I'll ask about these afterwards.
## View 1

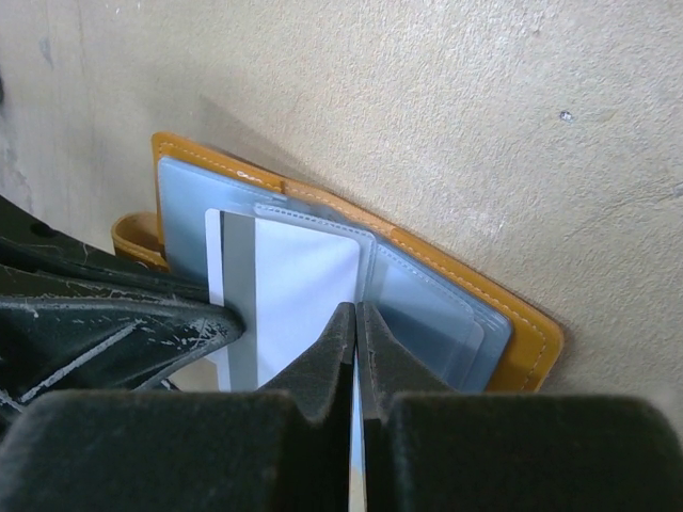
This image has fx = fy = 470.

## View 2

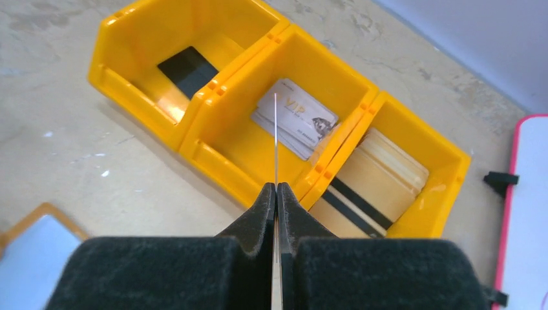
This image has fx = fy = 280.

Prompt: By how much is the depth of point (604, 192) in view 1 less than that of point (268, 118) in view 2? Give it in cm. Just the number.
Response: 22.9

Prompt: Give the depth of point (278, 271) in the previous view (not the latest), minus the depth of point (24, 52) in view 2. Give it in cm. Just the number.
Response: -15.1

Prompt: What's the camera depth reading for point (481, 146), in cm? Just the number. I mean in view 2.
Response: 40.5

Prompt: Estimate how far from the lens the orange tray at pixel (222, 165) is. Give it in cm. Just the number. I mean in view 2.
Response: 26.3

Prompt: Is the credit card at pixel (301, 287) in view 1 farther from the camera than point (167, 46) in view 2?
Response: No.

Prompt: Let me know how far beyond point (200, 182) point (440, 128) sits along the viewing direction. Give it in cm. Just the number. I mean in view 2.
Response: 10.3

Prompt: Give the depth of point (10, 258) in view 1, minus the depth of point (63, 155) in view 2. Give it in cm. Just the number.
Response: -11.0

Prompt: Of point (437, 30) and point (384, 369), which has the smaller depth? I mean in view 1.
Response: point (384, 369)

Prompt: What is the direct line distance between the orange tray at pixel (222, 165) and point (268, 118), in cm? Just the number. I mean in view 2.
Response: 9.4

